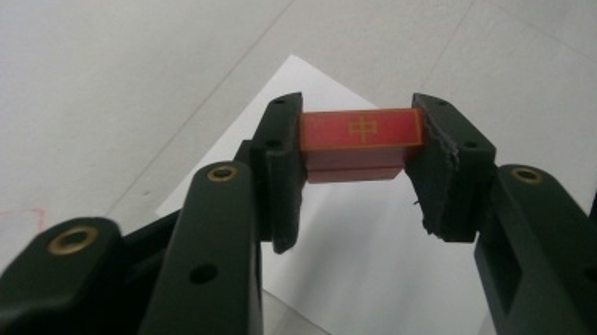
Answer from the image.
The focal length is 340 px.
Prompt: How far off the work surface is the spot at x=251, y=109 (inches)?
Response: Its height is 0 inches.

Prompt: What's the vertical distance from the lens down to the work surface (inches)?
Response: The camera is at 6 inches.

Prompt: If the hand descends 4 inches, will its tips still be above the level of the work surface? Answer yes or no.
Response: No.

